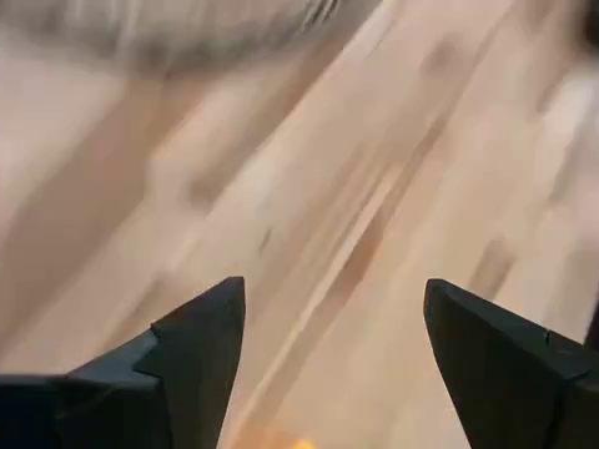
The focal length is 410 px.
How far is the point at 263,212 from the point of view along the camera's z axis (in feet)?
0.89

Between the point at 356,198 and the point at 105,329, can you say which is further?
the point at 356,198

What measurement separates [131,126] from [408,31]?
23.2cm

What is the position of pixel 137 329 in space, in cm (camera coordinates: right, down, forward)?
(-9.3, 6.1, 23.3)

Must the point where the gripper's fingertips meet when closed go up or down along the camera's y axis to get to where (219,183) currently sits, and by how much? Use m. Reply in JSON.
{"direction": "up", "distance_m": 0.046}

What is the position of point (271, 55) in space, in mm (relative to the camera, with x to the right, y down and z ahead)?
(-19, -117, 281)

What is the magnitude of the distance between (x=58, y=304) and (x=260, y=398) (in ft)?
0.43

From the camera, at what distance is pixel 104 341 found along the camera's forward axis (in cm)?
22.6

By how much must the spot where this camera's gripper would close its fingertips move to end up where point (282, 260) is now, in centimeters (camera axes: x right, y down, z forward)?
(-2.3, 0.4, 16.2)

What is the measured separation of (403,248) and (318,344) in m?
0.10

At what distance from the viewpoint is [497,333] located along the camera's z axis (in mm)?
73

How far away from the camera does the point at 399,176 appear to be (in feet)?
1.04

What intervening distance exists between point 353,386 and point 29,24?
299mm

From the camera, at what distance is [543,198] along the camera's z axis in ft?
1.23

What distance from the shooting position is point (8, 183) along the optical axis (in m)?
0.22

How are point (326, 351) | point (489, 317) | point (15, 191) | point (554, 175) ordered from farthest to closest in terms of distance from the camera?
point (554, 175) > point (326, 351) > point (15, 191) > point (489, 317)

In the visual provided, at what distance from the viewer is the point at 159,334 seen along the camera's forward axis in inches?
2.80

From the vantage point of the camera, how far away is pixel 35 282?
216 millimetres

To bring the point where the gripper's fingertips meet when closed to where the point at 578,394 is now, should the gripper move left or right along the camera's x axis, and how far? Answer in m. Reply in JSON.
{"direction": "right", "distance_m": 0.027}

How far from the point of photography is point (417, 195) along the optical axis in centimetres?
32.1

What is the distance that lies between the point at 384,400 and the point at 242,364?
110mm

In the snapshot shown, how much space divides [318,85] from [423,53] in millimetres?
106

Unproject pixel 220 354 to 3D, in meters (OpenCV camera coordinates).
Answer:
(-0.016, 0.027, 0.082)

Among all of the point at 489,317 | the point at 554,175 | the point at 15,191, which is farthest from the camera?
the point at 554,175

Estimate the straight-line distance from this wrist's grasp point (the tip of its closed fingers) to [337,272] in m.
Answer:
0.18

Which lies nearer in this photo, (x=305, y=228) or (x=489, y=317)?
(x=489, y=317)
